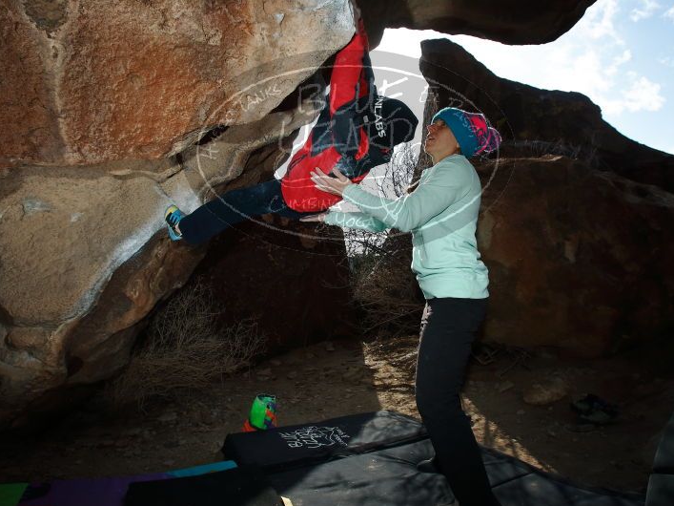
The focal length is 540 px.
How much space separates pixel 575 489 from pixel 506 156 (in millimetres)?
4613

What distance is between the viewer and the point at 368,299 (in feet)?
18.4

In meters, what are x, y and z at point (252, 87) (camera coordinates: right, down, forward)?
(-0.41, -0.80, 2.61)

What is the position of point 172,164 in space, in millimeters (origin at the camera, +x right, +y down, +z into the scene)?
(-845, -452, 2781)

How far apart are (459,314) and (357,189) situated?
59 cm

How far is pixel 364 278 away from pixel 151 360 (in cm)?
246

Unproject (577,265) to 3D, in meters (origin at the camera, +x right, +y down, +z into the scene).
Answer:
(1.95, 0.10, 4.33)

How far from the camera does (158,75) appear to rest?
2366 millimetres

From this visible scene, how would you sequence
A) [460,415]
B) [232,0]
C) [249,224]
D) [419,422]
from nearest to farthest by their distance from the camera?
[460,415] → [232,0] → [419,422] → [249,224]

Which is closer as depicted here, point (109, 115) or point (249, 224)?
point (109, 115)

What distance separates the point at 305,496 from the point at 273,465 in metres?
0.30

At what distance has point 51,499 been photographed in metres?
2.14

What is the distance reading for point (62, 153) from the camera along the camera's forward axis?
236 cm

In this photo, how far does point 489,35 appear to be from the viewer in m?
6.29

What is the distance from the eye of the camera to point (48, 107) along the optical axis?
7.36 feet

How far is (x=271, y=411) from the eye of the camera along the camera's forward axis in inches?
126

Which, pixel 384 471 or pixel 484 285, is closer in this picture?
pixel 484 285

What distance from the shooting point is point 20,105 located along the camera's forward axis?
2209 millimetres

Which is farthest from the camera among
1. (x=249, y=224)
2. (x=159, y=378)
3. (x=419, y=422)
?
(x=249, y=224)

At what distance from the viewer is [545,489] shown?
2546 mm

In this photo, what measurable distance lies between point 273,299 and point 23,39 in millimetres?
3304

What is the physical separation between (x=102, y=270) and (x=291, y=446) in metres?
1.32

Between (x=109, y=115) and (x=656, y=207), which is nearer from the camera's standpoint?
(x=109, y=115)
